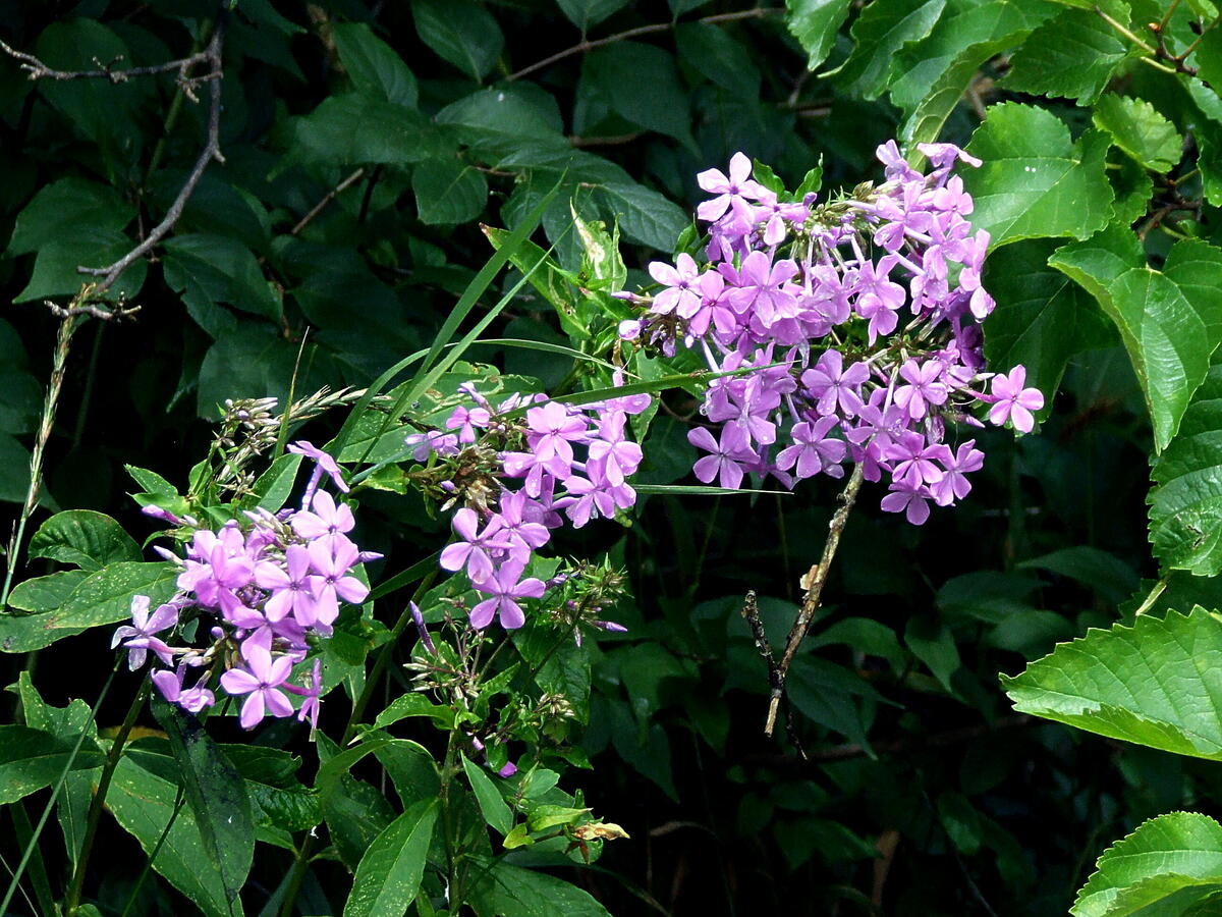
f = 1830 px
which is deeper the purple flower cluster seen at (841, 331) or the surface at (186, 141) The surface at (186, 141).
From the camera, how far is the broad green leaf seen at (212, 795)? 558 mm.
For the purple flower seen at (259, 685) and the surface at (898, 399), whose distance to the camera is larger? The surface at (898, 399).
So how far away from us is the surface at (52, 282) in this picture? 773 mm.
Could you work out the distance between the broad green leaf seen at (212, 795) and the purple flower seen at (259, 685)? 49 mm.
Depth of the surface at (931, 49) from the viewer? 743 mm.
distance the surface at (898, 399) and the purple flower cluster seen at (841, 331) 40 mm.
